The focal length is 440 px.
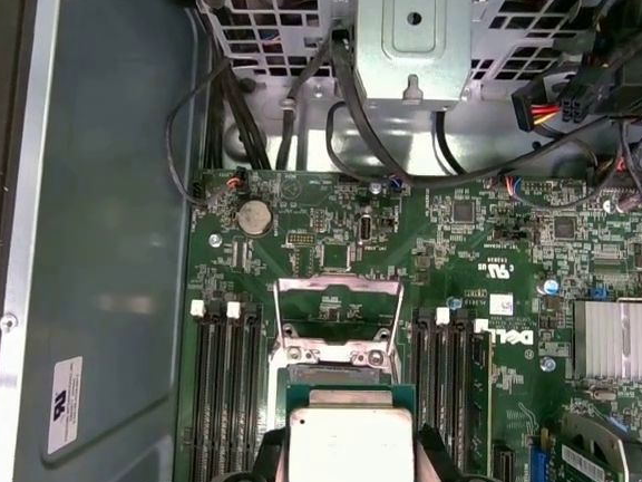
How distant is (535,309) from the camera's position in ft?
0.83

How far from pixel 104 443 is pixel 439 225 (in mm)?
203

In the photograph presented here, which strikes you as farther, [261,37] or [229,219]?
[229,219]

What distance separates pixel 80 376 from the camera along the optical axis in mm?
157

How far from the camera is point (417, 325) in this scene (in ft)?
0.81

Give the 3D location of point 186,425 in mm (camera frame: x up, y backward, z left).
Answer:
(-107, -251, 78)

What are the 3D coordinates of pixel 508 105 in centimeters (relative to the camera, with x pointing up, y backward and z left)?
(8.6, -28.4, -11.9)

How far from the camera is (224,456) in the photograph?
9.73 inches

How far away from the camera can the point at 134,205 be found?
0.20 metres

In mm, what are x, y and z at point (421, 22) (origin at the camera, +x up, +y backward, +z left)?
(92, -190, -43)

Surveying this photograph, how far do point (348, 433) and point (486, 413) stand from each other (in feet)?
0.34

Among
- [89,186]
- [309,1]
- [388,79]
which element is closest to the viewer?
[89,186]

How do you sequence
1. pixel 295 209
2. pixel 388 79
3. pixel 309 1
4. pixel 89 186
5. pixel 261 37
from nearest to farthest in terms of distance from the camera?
1. pixel 89 186
2. pixel 388 79
3. pixel 309 1
4. pixel 261 37
5. pixel 295 209

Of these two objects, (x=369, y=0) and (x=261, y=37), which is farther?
(x=261, y=37)

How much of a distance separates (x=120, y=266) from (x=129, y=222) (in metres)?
0.02

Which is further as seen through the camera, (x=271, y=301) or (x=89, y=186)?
(x=271, y=301)

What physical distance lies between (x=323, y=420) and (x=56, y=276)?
10.1 centimetres

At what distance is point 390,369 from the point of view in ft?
0.82

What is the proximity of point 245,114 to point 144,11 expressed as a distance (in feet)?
0.30

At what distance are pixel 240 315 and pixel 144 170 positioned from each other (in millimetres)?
94

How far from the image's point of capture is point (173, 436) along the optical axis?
0.825 ft

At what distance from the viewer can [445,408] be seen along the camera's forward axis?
0.25m

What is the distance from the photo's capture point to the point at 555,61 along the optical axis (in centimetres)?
25.0
